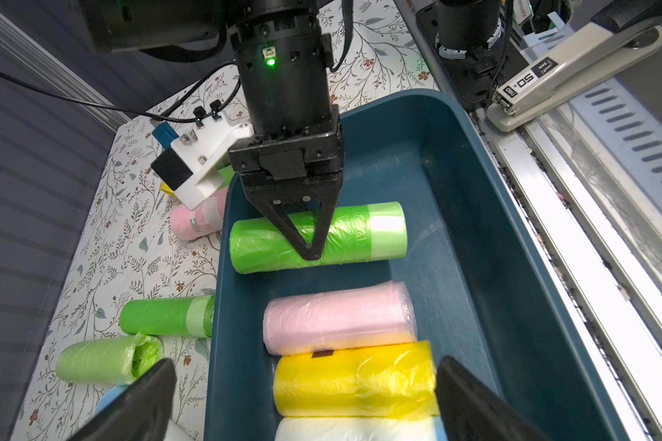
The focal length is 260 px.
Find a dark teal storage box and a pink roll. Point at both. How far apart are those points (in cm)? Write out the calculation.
Dark teal storage box: at (493, 317), depth ≈ 20.7 cm
Pink roll: at (357, 317), depth ≈ 20.6 cm
Offset in the image plane ≈ 10.7 cm
Depth offset = 20.7 − 20.6 = 0.1 cm
Distance = √(offset in the image plane² + depth offset²) = √(10.7² + 0.1²) = 10.7 cm
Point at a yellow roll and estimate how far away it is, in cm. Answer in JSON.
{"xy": [378, 381], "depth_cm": 18.7}
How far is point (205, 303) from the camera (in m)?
0.295
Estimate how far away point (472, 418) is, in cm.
7.5
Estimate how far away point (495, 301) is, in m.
0.205
